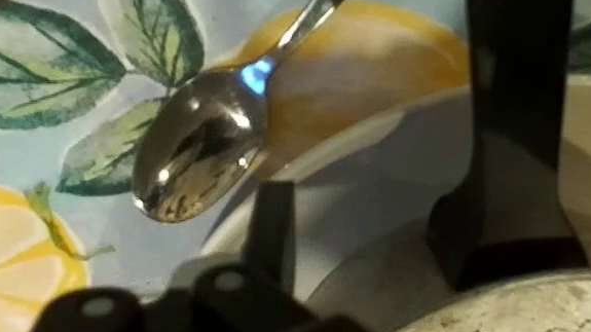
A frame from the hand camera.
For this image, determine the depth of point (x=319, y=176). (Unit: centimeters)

about 20 cm

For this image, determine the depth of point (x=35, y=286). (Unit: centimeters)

about 24 cm

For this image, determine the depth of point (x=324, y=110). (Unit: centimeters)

about 22 cm

